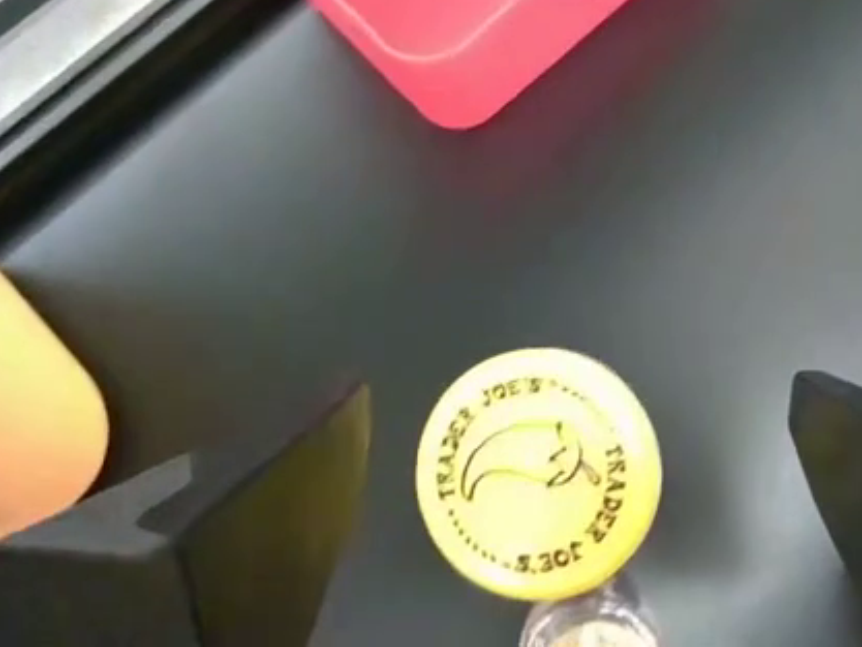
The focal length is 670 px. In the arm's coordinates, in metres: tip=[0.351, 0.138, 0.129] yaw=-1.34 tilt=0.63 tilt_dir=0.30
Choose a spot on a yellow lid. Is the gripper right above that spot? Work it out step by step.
Yellow lid: pixel (536, 472)
Where the gripper would land: (581, 411)
Error right in the picture ≈ -0.009 m
Error up in the picture ≈ -0.011 m
Picture right, in the arm's axes = (cos(yaw), sin(yaw)) = (cos(-1.34), sin(-1.34)) = (0.229, -0.973)
Picture up, in the arm's axes = (-sin(yaw), cos(yaw)) = (0.973, 0.229)
Move = error right × picture right + error up × picture up = -0.009 × (0.229, -0.973) + (-0.011) × (0.973, 0.229) = (-0.013, 0.006) m
Target = tip + move = (0.351, 0.138) + (-0.013, 0.006) = (0.338, 0.144) m
Distance to move = √((-0.013)² + 0.006²) = 0.014 m
Lined up (within 0.02 m)? 0.014 < 0.02, so yes
